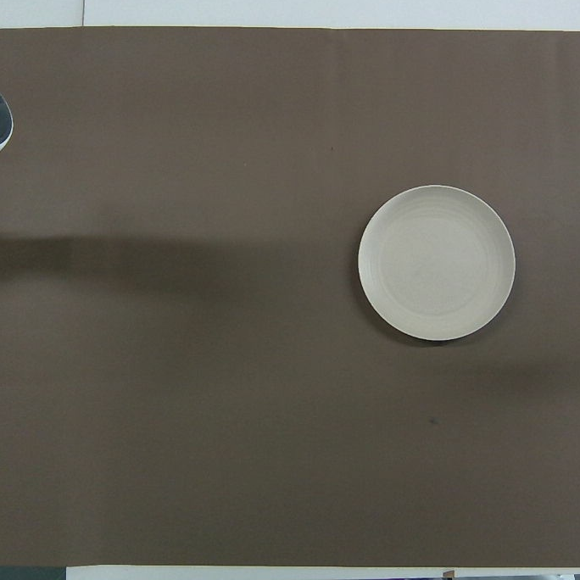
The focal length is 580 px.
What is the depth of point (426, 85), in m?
0.889
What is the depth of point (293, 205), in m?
0.874
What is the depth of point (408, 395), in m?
0.838
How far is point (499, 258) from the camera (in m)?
0.848
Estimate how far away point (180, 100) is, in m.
0.889
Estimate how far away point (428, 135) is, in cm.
88.2
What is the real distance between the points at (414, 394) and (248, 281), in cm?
29.1
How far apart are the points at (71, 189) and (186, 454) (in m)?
0.428
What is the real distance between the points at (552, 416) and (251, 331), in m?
0.453
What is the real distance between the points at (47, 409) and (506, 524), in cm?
67.1
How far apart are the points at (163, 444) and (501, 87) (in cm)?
73.3
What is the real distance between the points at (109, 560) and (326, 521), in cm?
30.6
